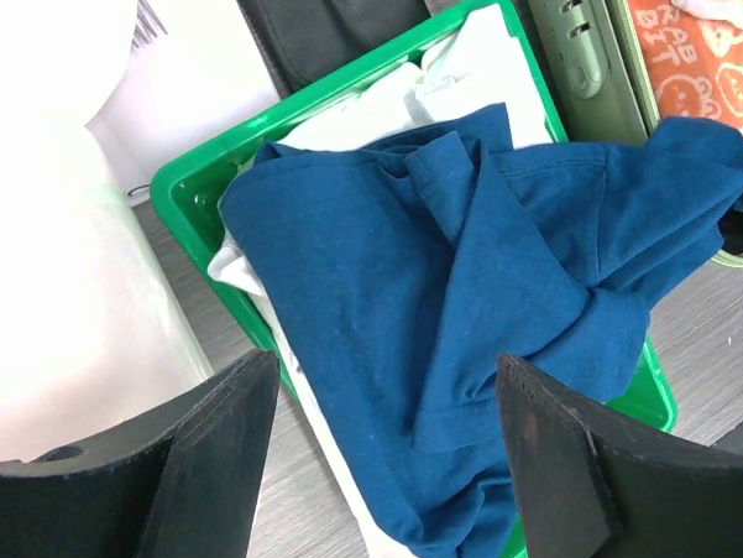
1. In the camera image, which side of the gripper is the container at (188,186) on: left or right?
left
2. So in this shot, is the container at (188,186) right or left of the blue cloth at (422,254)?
left
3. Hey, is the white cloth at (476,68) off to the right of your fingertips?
Yes
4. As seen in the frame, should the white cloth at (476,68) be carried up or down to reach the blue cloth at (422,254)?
down
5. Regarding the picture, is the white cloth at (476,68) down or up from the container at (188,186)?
up
